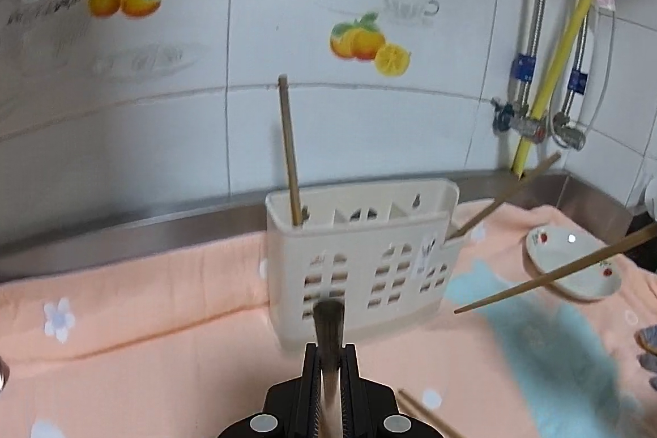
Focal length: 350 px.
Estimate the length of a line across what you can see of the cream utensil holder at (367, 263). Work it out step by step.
Actual span ≈ 15.2 cm
Opposite edges: (357, 182), (373, 336)
Span in pixels = √((373 − 357)² + (336 − 182)²) = 155 px
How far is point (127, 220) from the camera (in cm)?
28.7
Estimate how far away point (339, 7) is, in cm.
26.9
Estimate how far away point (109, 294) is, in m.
0.291
